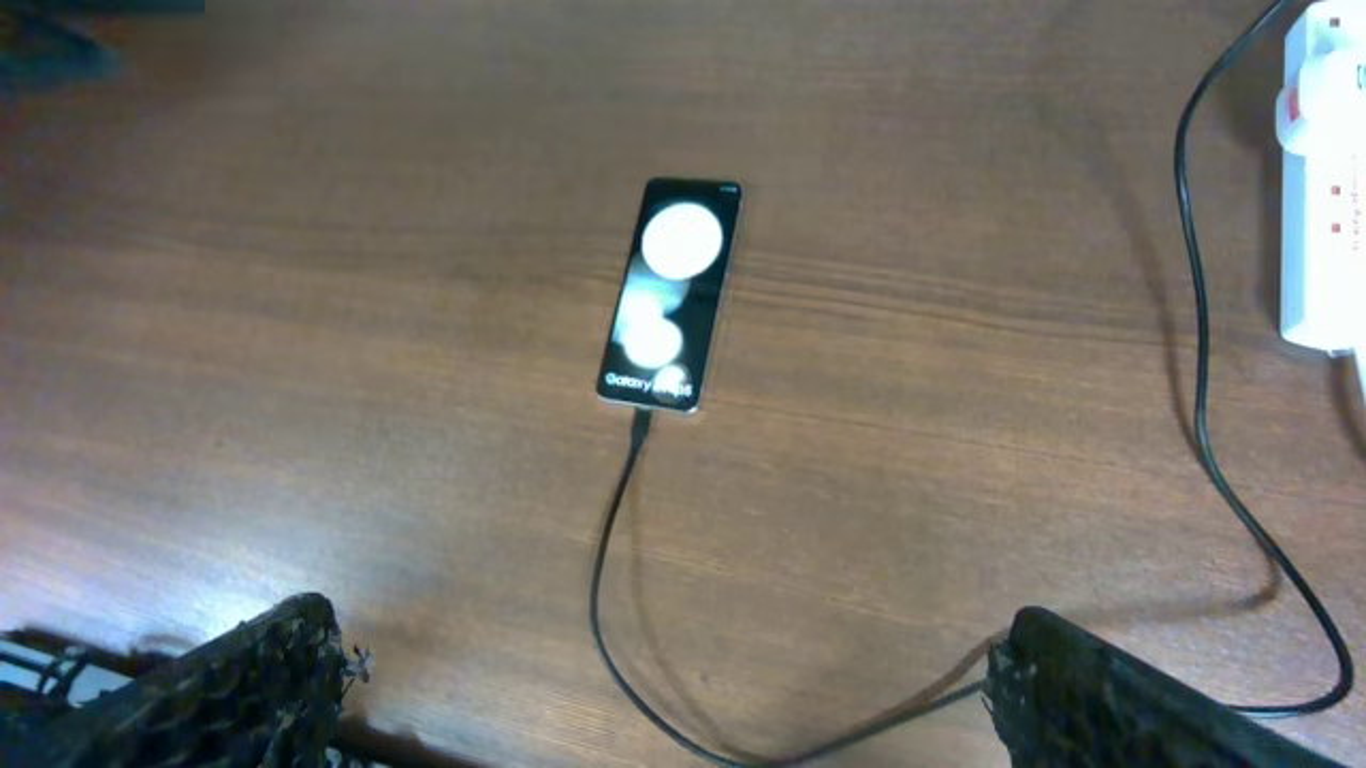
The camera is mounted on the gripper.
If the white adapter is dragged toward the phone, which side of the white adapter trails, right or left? Right.
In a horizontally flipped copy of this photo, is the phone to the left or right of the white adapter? Right.
